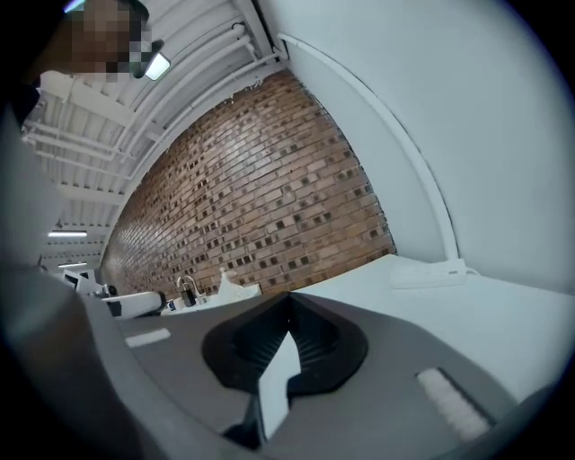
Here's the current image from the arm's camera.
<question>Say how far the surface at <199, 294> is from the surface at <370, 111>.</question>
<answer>about 145.2 cm</answer>
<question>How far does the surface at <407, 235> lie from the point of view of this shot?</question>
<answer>about 50.1 cm</answer>
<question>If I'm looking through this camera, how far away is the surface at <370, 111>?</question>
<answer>about 38.9 cm</answer>
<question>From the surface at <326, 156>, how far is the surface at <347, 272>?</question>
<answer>about 66.0 cm</answer>
